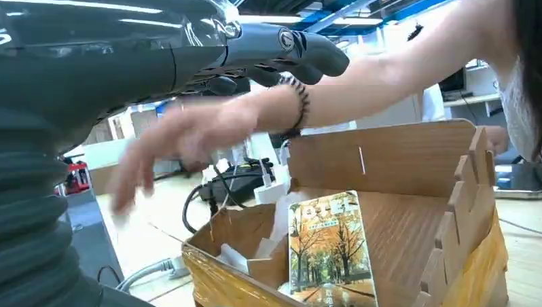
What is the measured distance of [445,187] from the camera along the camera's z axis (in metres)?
0.226

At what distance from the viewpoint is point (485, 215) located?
0.624 feet

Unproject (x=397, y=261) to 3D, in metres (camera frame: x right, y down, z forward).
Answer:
(0.087, 0.074, 0.200)

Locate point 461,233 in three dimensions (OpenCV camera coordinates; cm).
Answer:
(10.8, 4.5, 16.4)

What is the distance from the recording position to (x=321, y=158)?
31.2 centimetres

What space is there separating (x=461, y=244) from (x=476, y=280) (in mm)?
28

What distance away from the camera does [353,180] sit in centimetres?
28.8

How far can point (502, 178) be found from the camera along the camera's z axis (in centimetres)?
43.4

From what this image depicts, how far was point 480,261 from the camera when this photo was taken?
175 mm

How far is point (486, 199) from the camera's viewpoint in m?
0.193

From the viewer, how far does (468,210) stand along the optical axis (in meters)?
0.174

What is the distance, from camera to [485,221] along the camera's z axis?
0.622ft

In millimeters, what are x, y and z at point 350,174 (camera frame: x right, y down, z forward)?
(78, 20, 289)
